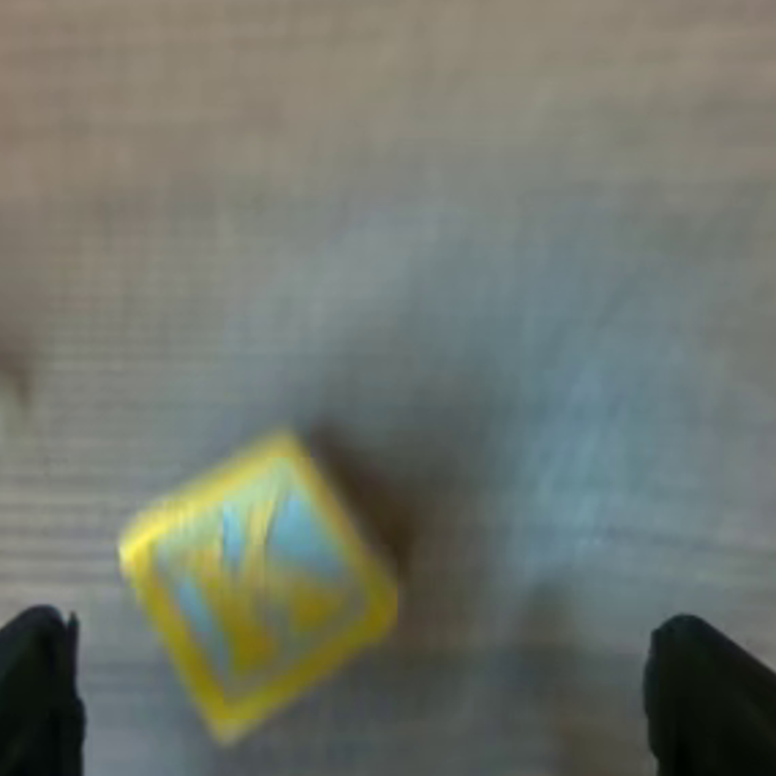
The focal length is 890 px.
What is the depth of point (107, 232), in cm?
16.6
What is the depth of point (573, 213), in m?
0.163
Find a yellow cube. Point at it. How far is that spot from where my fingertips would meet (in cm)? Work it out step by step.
Where the fingertips would meet: at (387, 658), depth ≈ 9.5 cm
Yellow cube: at (262, 581), depth ≈ 12.8 cm
Forward = object depth - fingertip depth = 12.8 - 9.5 = 3.3 cm
Right of the fingertips ≈ -1.8 cm
Down from the fingertips ≈ 0.1 cm
Straight-line distance = √(forward² + right² + down²) = √(3.3² + (-1.8)² + 0.1²) = 3.8 cm
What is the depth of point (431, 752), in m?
0.146
